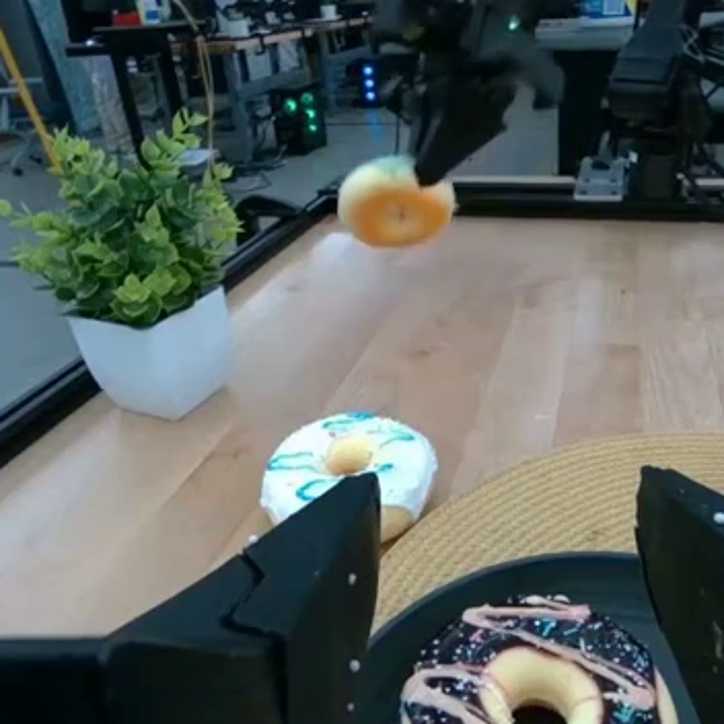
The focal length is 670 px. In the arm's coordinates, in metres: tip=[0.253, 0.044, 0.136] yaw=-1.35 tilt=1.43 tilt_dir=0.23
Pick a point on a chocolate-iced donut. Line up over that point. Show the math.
Chocolate-iced donut: pixel (529, 653)
Spot straight below the gripper: below the picture
Gap right in the picture ≈ 0.013 m
Gap up in the picture ≈ 0.065 m
Picture right, in the arm's axes = (cos(yaw), sin(yaw)) = (cos(-1.35), sin(-1.35)) = (0.219, -0.976)
Picture up, in the arm's axes = (-sin(yaw), cos(yaw)) = (0.976, 0.219)
Move = gap right * picture right + gap up * picture up = 0.013 * (0.219, -0.976) + 0.065 * (0.976, 0.219) = (0.066, 0.002) m
Goal = tip + move = (0.253, 0.044) + (0.066, 0.002) = (0.319, 0.046) m
Distance to move = sqrt(0.066^2 + 0.002^2) = 0.066 m
Lined up already (within 0.02 m)? 0.066 >= 0.02, so no
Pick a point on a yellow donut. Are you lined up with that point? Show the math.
Yellow donut: pixel (406, 210)
Spot straight below the gripper: below the picture
Gap right in the picture ≈ -0.042 m
Gap up in the picture ≈ 0.398 m
Picture right, in the arm's axes = (cos(yaw), sin(yaw)) = (cos(-1.35), sin(-1.35)) = (0.219, -0.976)
Picture up, in the arm's axes = (-sin(yaw), cos(yaw)) = (0.976, 0.219)
Move = gap right * picture right + gap up * picture up = -0.042 * (0.219, -0.976) + 0.398 * (0.976, 0.219) = (0.379, 0.128) m
Goal = tip + move = (0.253, 0.044) + (0.379, 0.128) = (0.632, 0.172) m
Distance to move = sqrt(0.379^2 + 0.128^2) = 0.400 m
Lined up (within 0.02 m)? 0.400 >= 0.02, so no
